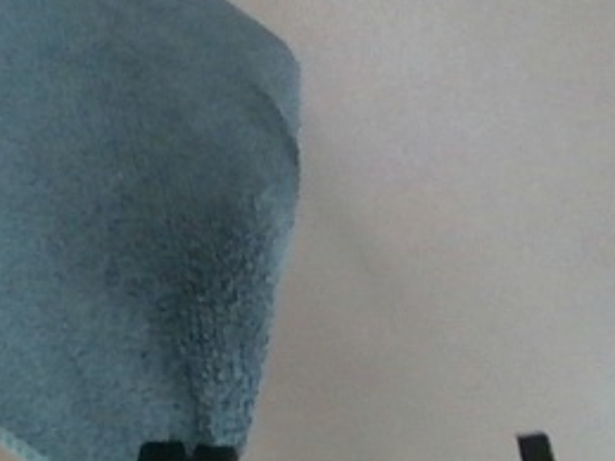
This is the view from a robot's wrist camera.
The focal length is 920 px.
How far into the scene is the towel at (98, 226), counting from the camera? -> Approx. 18.4 centimetres.
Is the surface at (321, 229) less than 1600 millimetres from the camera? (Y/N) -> Y.
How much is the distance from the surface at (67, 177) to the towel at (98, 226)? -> Approx. 1.4 centimetres.
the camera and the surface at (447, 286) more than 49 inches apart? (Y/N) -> N.
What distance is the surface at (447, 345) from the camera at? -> Approx. 75.8 centimetres.
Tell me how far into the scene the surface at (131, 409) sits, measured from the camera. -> Approx. 17.2 centimetres.
